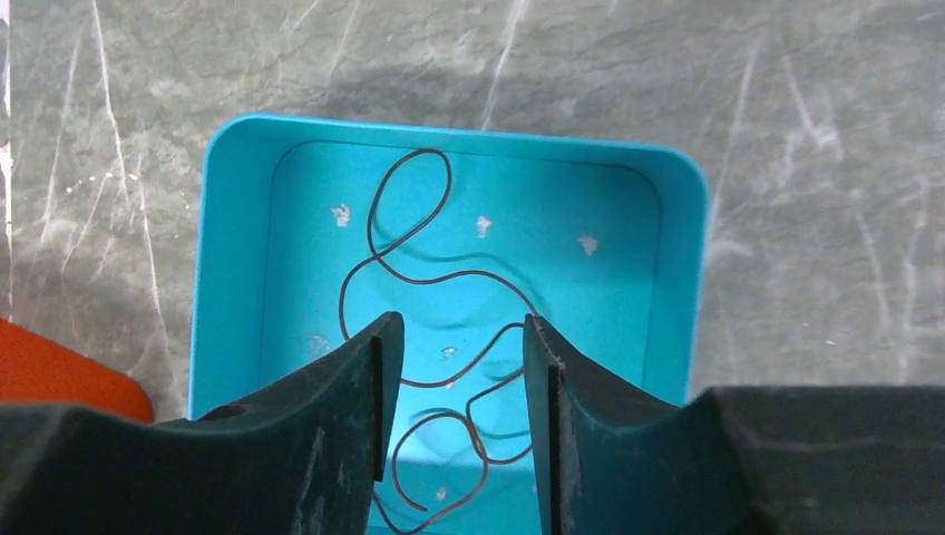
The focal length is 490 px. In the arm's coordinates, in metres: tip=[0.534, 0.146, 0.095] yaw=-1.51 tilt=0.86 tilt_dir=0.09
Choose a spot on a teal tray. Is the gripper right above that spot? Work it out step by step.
Teal tray: at (572, 214)
Going straight down, the gripper lands at: (476, 303)
Offset right in the image ≈ 0.045 m
Offset up in the image ≈ 0.042 m
Image right, in the arm's axes = (cos(yaw), sin(yaw)) = (cos(-1.51), sin(-1.51)) = (0.061, -0.998)
Image up, in the arm's axes = (-sin(yaw), cos(yaw)) = (0.998, 0.061)
Move = offset right * image right + offset up * image up = 0.045 * (0.061, -0.998) + 0.042 * (0.998, 0.061) = (0.045, -0.042) m
New position = tip + move = (0.534, 0.146) + (0.045, -0.042) = (0.579, 0.104) m
Length of the move = sqrt(0.045^2 + (-0.042)^2) = 0.062 m
Lined up (within 0.02 m)? 0.062 >= 0.02, so no
